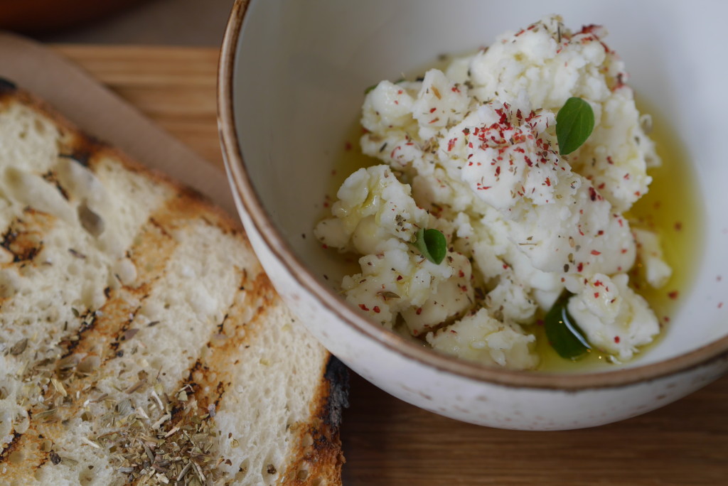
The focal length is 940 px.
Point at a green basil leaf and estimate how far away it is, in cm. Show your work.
Location: (565, 332)
Opposite edges: (553, 305), (576, 358)
Span in the image = √((576 − 553)² + (358 − 305)²) = 58 px
True span ≈ 1.2 cm
Distance from the camera = focal length × true span / span in the image = 940 × 1.2 / 58 = 19.4 cm
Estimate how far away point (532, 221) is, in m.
0.183
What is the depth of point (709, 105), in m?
0.215
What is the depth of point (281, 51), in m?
0.195
